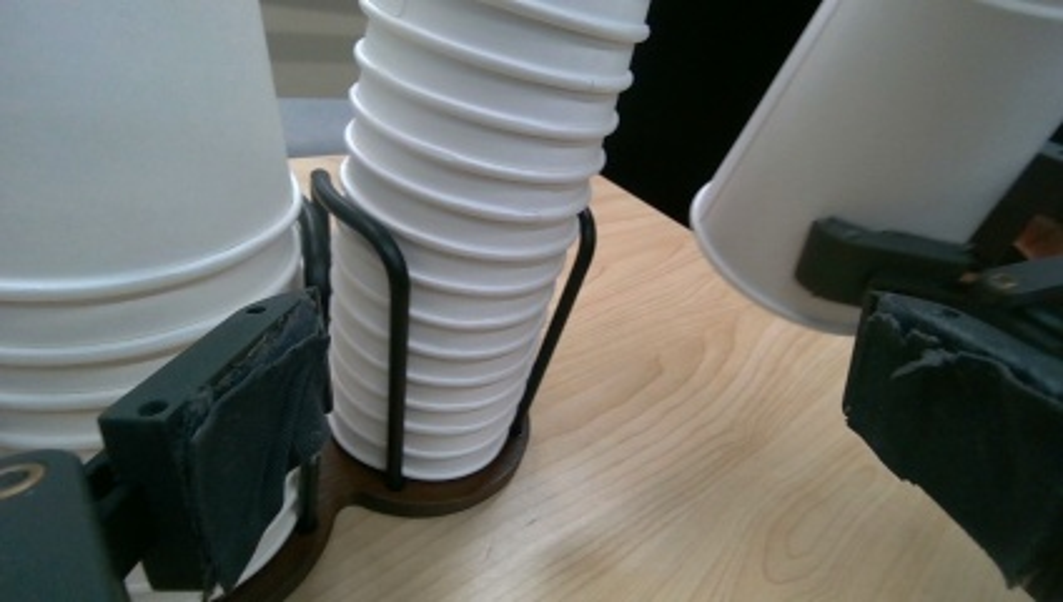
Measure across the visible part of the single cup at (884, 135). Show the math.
True span ≈ 6.8 cm
Endpoints: (781, 69), (991, 205)
Span in the image = √((991 − 781)² + (205 − 69)²) = 250 px
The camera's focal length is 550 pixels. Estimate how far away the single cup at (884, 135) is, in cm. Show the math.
Distance from the camera = focal length × true span ÷ span in the image = 550 × 6.8 ÷ 250 = 15.0 cm
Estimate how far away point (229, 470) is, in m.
0.067
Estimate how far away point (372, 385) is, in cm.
20.6
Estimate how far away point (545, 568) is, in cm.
22.5
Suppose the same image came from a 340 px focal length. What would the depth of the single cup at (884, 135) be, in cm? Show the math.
Distance from the camera = focal length × true span ÷ span in the image = 340 × 6.8 ÷ 250 = 9.2 cm
